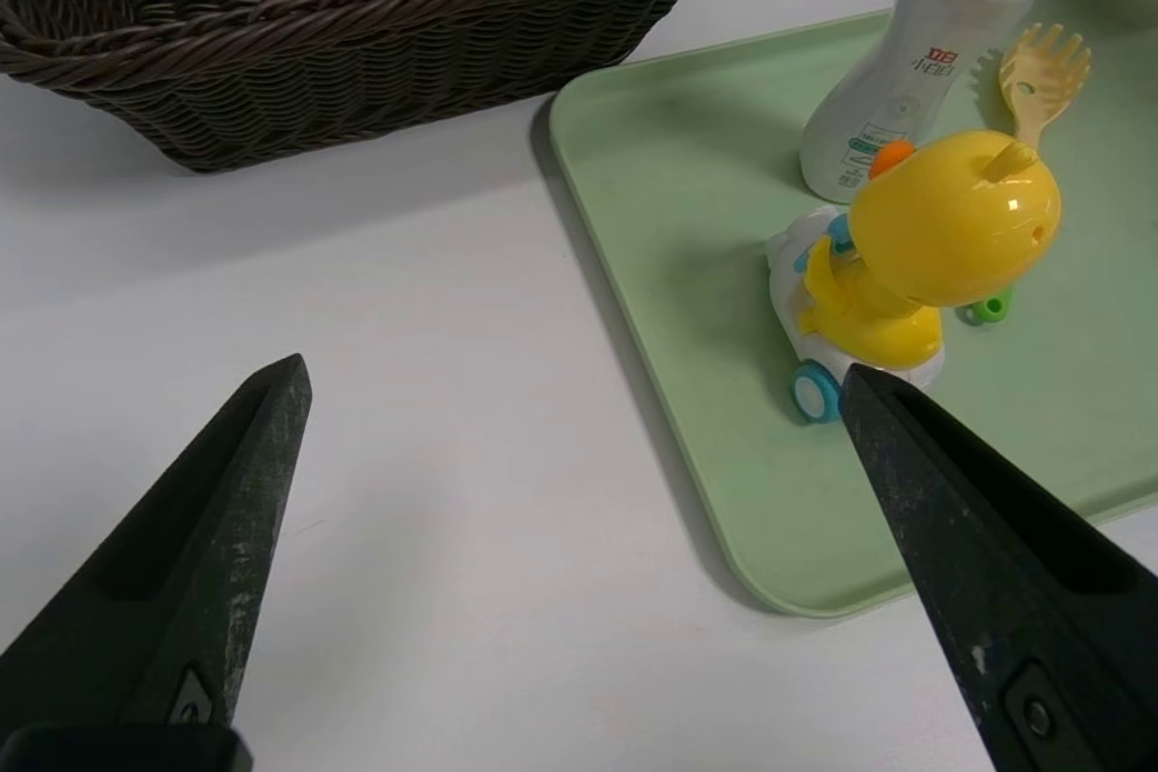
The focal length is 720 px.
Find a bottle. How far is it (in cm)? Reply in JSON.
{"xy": [880, 103], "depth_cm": 28.2}
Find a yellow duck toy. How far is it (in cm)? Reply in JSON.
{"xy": [955, 212], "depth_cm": 20.3}
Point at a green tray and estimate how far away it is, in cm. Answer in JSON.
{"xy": [1088, 384], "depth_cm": 30.7}
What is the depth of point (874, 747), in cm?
25.3
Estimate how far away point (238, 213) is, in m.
0.33
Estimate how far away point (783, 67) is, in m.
0.37
